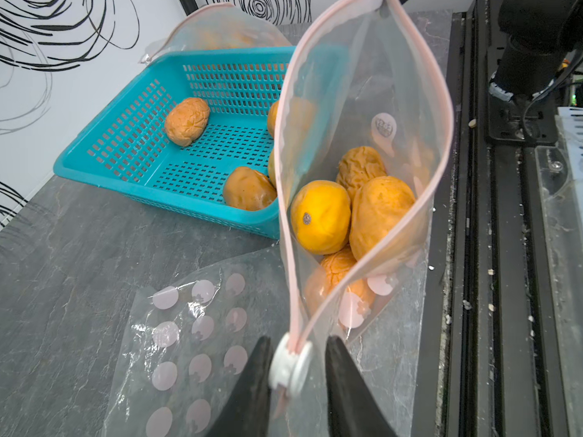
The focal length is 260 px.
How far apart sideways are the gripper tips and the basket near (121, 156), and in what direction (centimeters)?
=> left: 28.0 centimeters
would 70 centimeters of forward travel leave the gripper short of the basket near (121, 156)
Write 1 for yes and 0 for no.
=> 0
